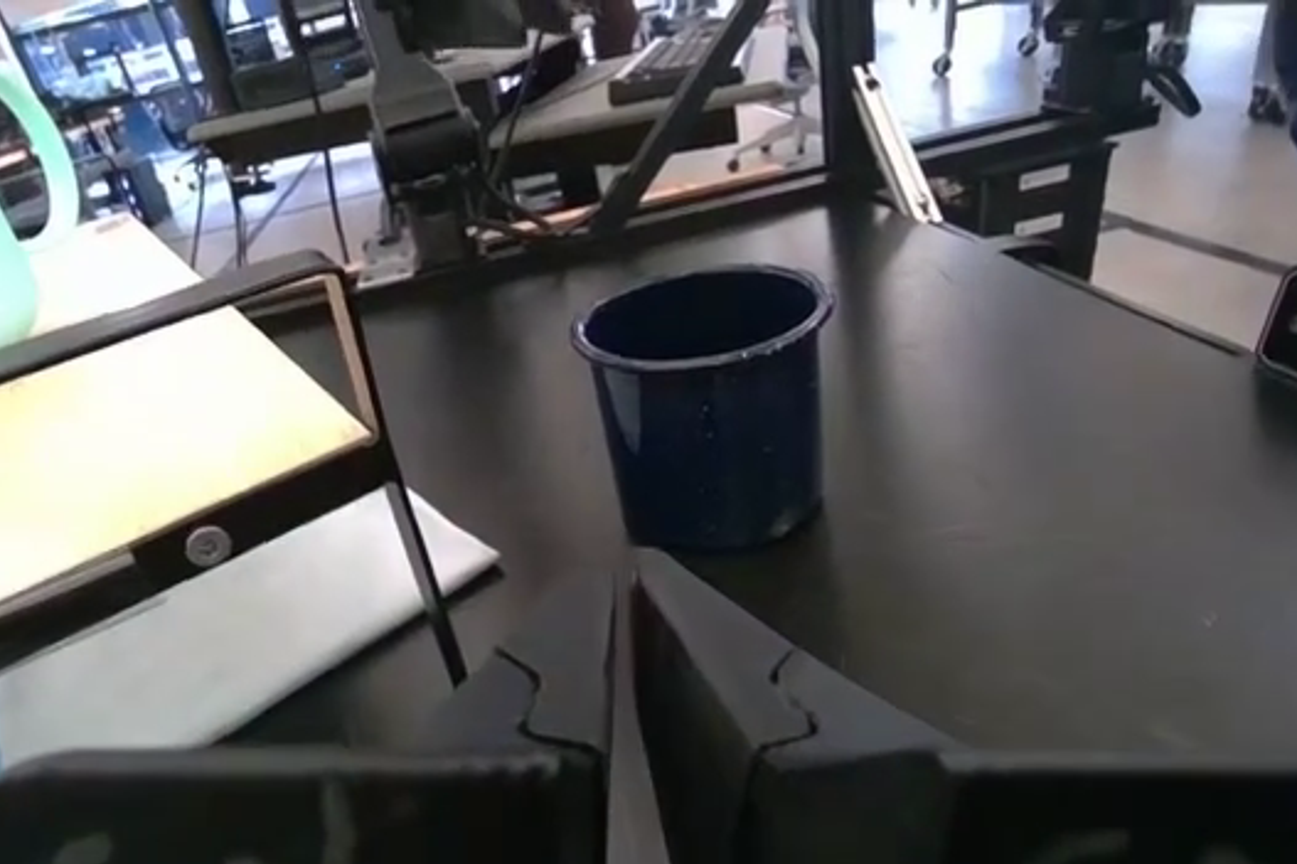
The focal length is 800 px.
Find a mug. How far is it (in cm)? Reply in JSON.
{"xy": [710, 404], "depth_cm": 27.8}
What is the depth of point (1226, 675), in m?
0.228
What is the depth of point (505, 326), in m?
0.573
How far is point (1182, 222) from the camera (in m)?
2.292
